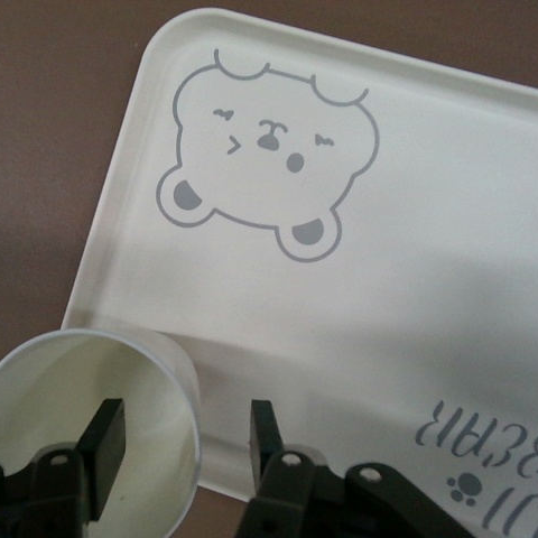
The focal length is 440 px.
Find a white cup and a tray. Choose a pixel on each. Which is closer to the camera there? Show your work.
White cup: at (38, 398), depth ≈ 16.7 cm
Tray: at (333, 213), depth ≈ 21.2 cm
Depths: 16.7 < 21.2
Closer: white cup
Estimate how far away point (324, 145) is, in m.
0.212
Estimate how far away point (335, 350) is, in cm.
21.1
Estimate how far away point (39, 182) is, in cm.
22.8
